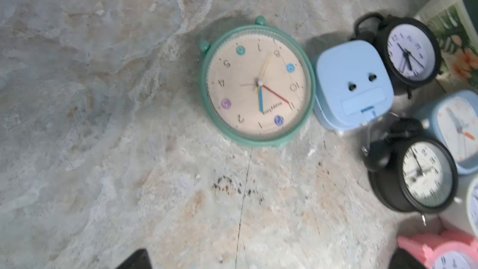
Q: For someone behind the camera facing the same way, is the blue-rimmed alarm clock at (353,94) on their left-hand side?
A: no
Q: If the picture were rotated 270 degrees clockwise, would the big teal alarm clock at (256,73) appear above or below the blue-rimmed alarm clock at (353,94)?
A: below
